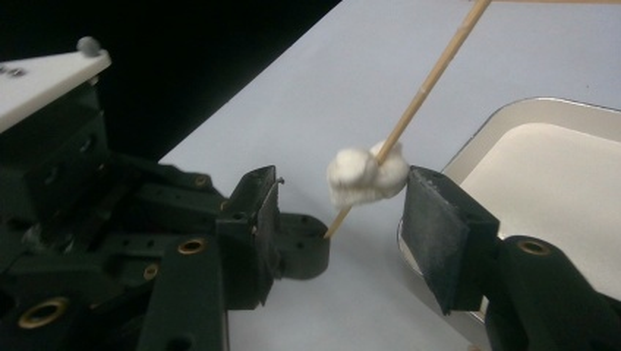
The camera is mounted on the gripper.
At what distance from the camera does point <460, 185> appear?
about 8.7 inches

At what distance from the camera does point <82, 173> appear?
about 5.0 inches

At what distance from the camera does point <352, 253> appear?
about 8.9 inches

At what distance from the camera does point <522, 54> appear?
about 10.6 inches

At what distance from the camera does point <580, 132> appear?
about 8.1 inches

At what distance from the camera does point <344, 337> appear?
about 7.6 inches

